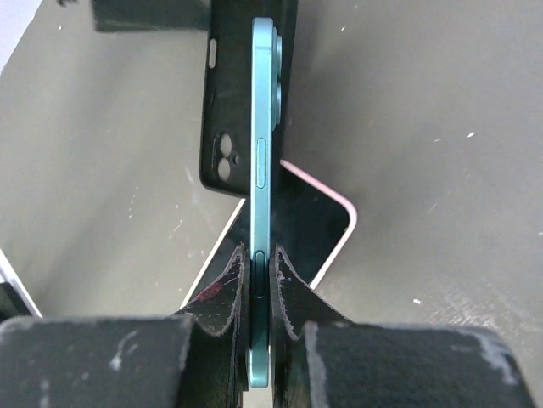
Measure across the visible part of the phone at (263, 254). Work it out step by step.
Actual size: about 12.4 cm
Endpoints: (261, 387), (267, 18)
Apparent size = sqrt((267 - 261)^2 + (387 - 18)^2) = 369 px
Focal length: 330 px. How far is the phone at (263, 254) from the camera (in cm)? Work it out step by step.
Distance from the camera = focal length * actual size / apparent size = 330 * 12.4 / 369 = 11.1 cm
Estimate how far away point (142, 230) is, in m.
0.281
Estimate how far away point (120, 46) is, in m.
0.280
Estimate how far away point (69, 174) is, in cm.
30.9
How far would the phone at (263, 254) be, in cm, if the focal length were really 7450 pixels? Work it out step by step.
Distance from the camera = focal length * actual size / apparent size = 7450 * 12.4 / 369 = 250.4 cm
